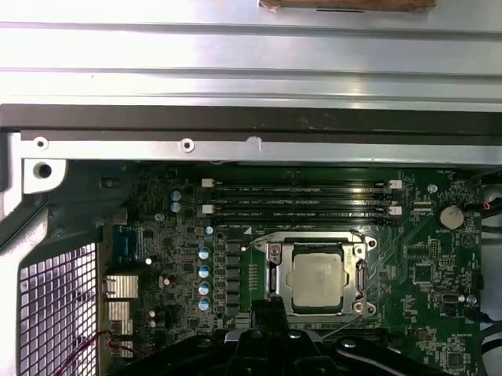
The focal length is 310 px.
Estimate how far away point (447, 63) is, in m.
0.28
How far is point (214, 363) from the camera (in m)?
0.10
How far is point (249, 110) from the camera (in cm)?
10.5
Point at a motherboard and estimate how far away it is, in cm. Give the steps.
Location: (369, 252)
Edge pixels: (113, 250), (480, 274)
Size in pixels = sqrt((480 - 113)**2 + (274 - 250)**2) = 368 px
Actual size ~ 30.2 cm
Distance = focal length * actual size / size in pixels = 310 * 30.2 / 368 = 25.4 cm
